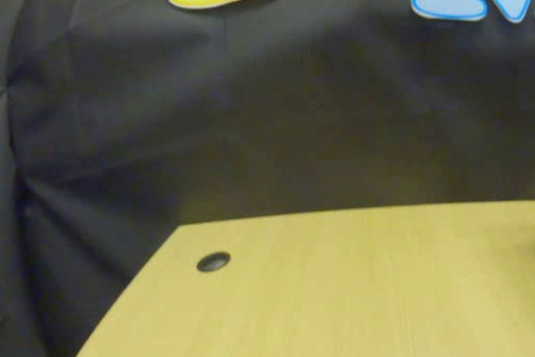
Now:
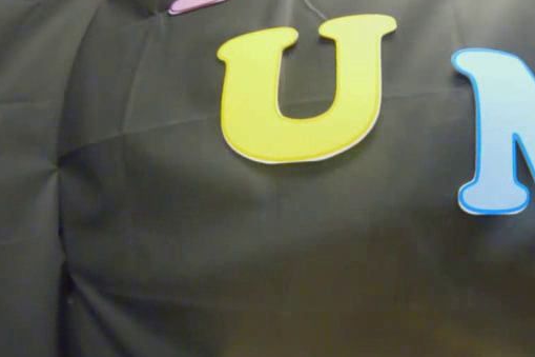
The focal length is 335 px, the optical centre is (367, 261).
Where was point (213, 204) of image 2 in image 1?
[158, 54]
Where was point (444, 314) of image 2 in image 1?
[412, 127]
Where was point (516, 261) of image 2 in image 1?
[483, 72]
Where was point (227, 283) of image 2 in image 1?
[176, 128]
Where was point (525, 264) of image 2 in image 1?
[493, 75]
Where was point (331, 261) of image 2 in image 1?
[283, 81]
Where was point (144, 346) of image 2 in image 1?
[101, 230]
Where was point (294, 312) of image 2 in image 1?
[249, 143]
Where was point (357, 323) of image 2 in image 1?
[319, 145]
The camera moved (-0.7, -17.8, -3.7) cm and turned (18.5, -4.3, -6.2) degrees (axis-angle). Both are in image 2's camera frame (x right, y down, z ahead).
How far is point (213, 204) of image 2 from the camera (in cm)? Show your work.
In image 1: (158, 54)
Lens distortion: too large to triangulate
Estimated depth ~ 57.9 cm
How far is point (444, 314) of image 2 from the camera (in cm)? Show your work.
In image 1: (412, 127)
Lens distortion: too large to triangulate
Estimated depth ~ 60.5 cm
